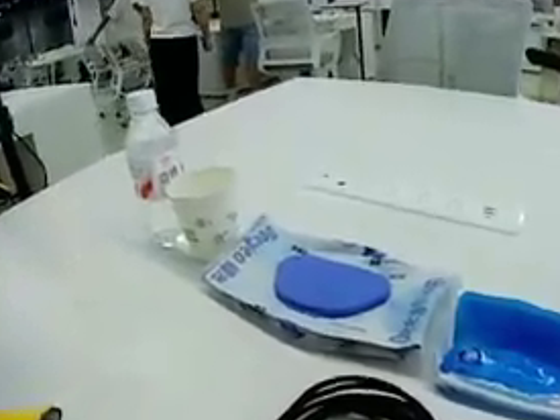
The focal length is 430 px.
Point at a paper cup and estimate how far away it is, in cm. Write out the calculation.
Pixel: (200, 194)
Edges: (179, 215), (236, 212)
Size in pixels = sqrt((236 - 179)^2 + (215 - 212)^2) = 57 px
Real size: about 6.1 cm
Distance from the camera = focal length * real size / size in pixels = 430 * 6.1 / 57 = 46.0 cm
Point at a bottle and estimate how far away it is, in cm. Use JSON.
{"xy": [155, 164], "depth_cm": 45.7}
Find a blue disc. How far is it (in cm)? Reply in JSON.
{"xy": [318, 286], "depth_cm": 39.2}
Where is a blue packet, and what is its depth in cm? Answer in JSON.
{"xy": [526, 361], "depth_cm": 26.9}
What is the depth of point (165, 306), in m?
0.405
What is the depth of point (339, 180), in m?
0.617
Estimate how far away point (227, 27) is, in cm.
352.0
